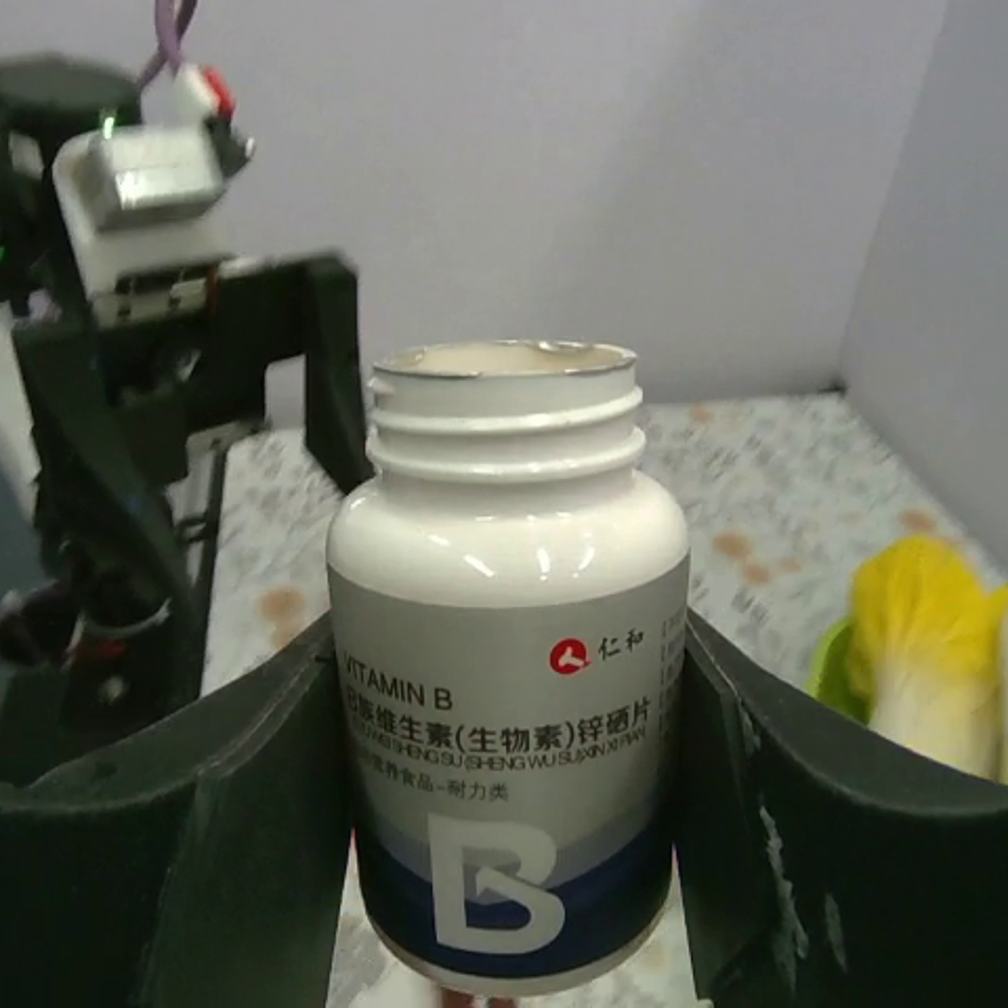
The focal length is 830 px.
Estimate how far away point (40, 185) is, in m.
0.334
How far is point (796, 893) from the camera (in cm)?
7.4
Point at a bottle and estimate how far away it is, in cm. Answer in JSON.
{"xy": [509, 561], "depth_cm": 9.3}
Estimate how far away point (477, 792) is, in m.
0.100
